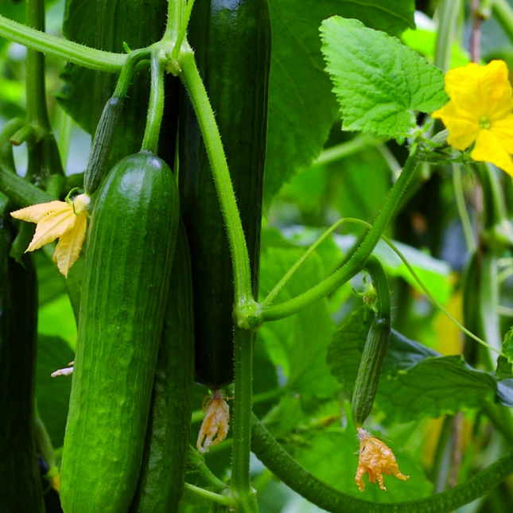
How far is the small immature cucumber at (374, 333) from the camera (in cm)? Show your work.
Edge pixels: (375, 258), (358, 428)
Actual span ≈ 7.7 cm
Span in the image = √((375 − 358)² + (428 − 258)²) = 171 px
Focal length ≈ 1660 px
Distance from the camera = focal length × actual span ÷ span in the image = 1660 × 7.7 ÷ 171 = 74.7 cm
